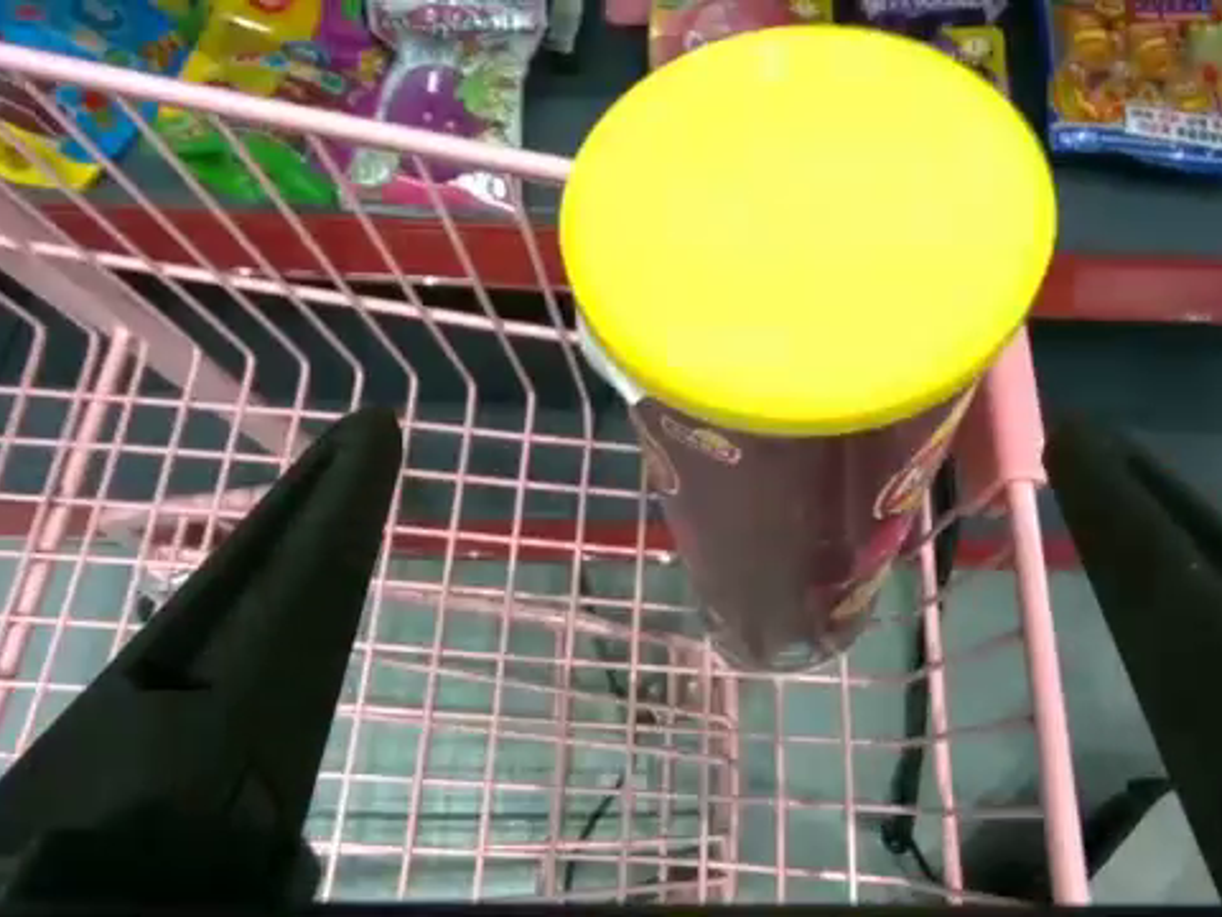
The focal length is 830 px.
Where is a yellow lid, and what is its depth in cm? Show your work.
Location: (810, 207)
Endpoints: (561, 230), (1052, 230)
Apparent size = 1052 - 561 = 491 px
Physical size ≈ 7.1 cm
Depth = focal length × physical size / apparent size = 830 × 7.1 / 491 = 12.0 cm
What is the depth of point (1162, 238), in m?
0.513
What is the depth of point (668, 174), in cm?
12.7
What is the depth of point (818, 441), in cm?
12.0
